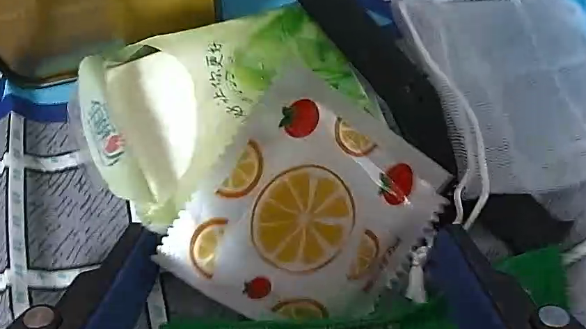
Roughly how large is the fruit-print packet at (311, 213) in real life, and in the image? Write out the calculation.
Physical size ≈ 6.5 cm
Edges: (242, 313), (377, 119)
Apparent size = √((377 − 242)² + (313 − 119)²) = 236 px
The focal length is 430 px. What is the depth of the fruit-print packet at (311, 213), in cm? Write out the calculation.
Distance from the camera = focal length × physical size / apparent size = 430 × 6.5 / 236 = 11.8 cm
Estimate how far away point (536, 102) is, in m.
0.151
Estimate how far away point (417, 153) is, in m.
0.118
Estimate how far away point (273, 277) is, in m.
0.107
